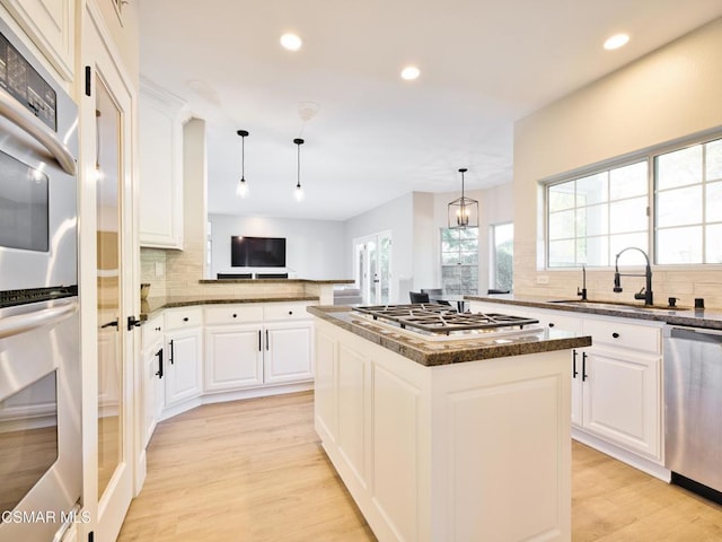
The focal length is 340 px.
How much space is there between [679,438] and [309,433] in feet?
7.20

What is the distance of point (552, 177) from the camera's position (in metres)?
3.24

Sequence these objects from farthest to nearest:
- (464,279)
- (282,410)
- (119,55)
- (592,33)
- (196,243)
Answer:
(464,279)
(196,243)
(282,410)
(592,33)
(119,55)

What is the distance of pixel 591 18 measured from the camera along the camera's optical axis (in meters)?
2.12

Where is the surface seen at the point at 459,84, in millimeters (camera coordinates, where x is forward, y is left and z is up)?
(2855, -822, 1555)

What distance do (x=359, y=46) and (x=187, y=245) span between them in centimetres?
246

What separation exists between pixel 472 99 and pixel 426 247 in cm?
379

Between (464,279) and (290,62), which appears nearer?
(290,62)

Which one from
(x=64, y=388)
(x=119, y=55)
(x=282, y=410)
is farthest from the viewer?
(x=282, y=410)

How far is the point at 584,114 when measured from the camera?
2910 millimetres

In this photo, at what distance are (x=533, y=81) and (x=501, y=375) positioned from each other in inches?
106

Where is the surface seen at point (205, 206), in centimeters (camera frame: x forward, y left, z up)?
(363, 164, 69)

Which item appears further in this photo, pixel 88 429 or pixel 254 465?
pixel 254 465

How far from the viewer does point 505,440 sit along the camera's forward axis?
119 centimetres

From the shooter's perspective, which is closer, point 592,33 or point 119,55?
point 119,55

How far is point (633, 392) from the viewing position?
2006 mm

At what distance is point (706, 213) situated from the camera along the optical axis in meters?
2.29

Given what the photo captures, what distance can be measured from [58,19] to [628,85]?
337cm

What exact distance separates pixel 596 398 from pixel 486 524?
1.51 metres

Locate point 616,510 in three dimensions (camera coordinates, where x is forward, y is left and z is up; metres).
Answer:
(1.67, -1.24, -1.17)

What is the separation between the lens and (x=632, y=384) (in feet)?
6.59

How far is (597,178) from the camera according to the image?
118 inches

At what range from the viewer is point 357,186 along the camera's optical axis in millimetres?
6309
